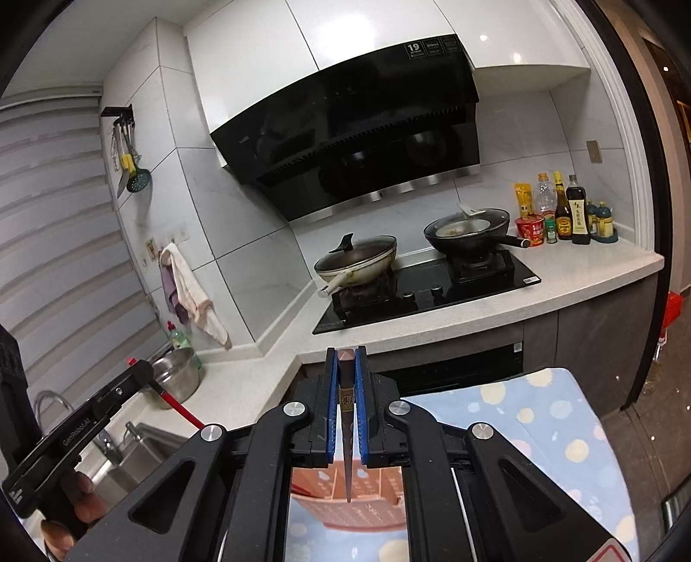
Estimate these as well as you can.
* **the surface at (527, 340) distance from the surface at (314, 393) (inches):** 29.9
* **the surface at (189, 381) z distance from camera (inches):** 29.0
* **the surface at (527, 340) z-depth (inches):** 24.7
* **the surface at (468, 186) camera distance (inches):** 39.9
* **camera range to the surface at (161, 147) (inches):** 24.9
